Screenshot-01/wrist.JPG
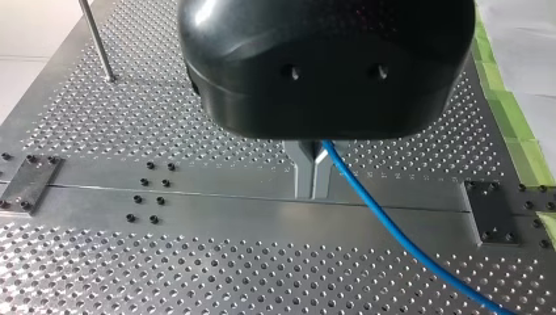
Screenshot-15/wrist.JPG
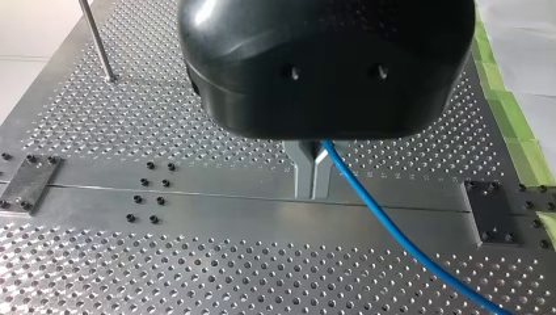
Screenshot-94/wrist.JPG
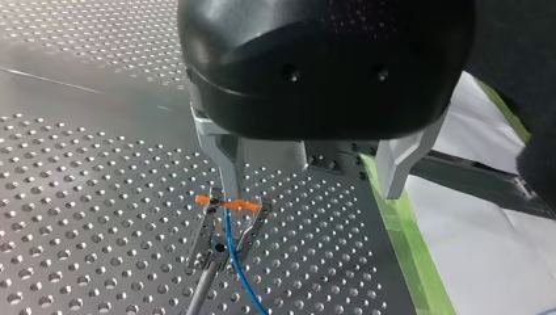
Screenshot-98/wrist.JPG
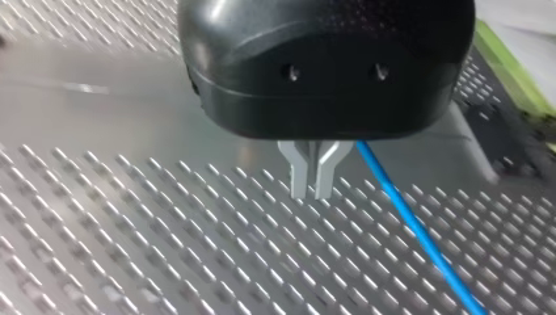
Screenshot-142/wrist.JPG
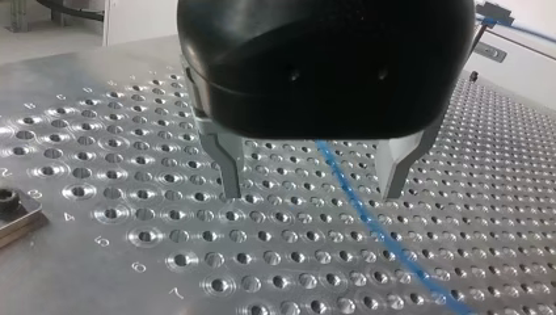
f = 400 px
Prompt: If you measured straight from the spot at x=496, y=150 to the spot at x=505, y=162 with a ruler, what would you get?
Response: roughly 0.8 inches

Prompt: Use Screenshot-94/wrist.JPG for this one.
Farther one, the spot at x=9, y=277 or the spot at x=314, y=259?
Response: the spot at x=314, y=259

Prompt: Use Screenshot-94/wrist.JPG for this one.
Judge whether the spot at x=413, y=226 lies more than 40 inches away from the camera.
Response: no

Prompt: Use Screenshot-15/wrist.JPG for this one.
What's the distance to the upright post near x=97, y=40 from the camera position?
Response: roughly 25.2 inches

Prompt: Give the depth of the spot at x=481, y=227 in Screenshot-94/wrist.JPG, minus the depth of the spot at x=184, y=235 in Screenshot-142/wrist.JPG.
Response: 14.1 inches

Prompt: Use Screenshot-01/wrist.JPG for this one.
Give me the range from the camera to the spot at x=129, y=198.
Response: roughly 21.2 inches

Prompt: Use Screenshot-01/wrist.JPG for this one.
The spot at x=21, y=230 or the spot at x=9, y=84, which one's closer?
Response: the spot at x=21, y=230

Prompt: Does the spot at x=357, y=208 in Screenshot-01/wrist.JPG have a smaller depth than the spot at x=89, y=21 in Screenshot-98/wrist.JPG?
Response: no

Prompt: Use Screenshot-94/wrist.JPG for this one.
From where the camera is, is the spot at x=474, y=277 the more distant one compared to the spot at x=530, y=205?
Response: no

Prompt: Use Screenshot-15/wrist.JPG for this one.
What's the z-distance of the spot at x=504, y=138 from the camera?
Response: roughly 24.8 inches

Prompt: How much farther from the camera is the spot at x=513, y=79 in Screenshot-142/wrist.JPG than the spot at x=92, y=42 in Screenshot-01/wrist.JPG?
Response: 10.3 inches

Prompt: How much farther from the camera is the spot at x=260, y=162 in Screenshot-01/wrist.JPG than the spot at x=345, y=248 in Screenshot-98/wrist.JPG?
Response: 12.7 inches

